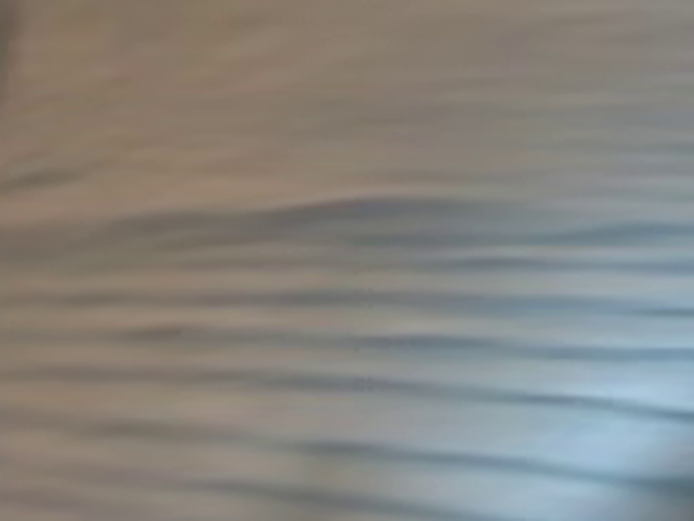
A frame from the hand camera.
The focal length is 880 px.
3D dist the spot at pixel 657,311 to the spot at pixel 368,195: 59 mm
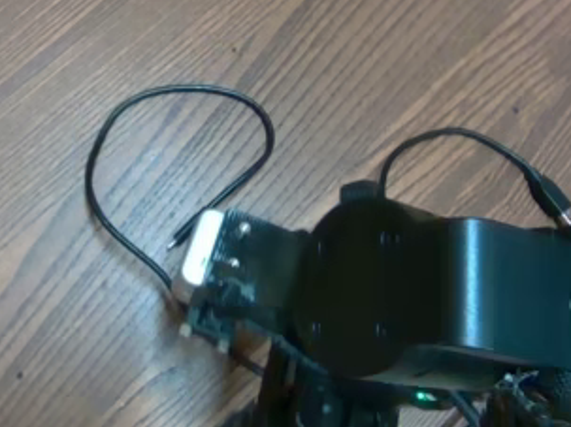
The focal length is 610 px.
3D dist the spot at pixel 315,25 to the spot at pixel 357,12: 35 mm
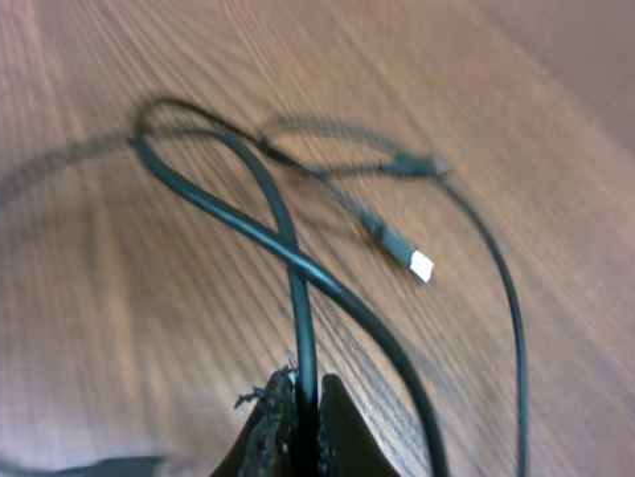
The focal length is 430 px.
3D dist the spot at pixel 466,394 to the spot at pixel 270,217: 135 mm
